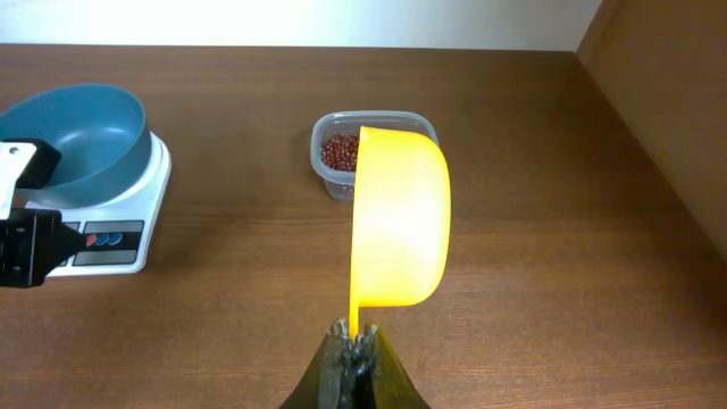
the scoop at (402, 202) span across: 2.7cm
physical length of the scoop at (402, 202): 5.4cm
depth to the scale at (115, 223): 43.6cm
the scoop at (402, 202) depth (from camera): 10.3cm
